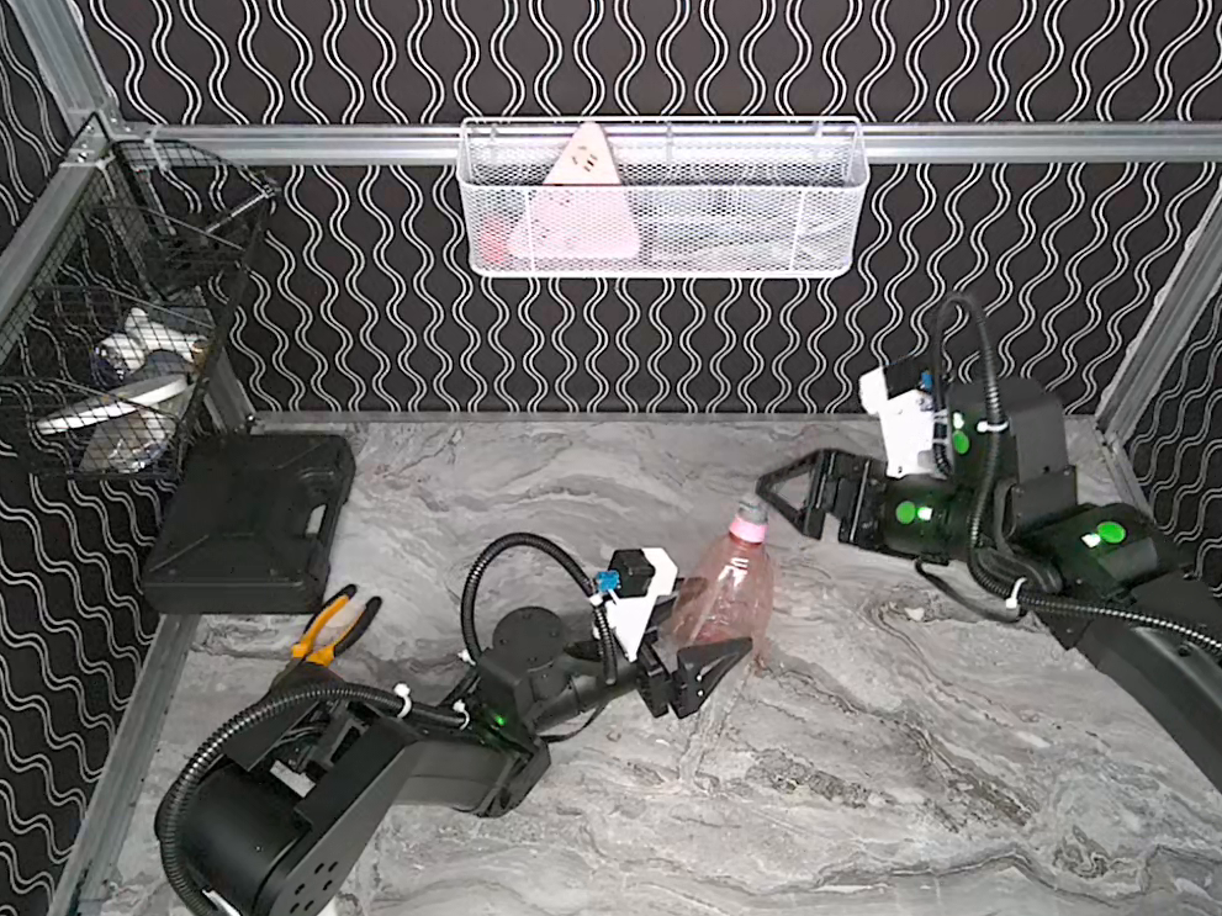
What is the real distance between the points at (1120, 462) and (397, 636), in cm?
97.8
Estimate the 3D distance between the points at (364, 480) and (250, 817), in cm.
73.0
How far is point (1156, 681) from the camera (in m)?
0.50
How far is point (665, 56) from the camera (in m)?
0.92
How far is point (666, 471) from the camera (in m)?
1.18
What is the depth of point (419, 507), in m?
1.14
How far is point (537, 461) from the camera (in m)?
1.18
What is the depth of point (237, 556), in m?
1.02
